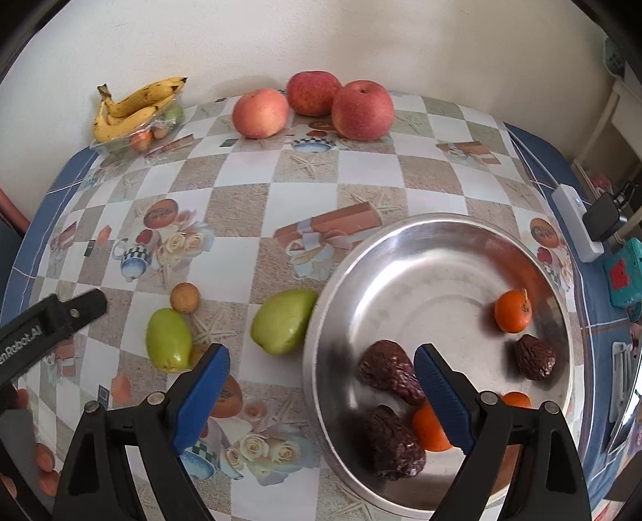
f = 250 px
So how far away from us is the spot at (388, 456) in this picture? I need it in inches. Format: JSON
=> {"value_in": 4.3}
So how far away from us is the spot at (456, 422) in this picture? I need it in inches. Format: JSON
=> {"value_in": 2.5}
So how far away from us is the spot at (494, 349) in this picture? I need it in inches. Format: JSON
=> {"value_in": 6.5}
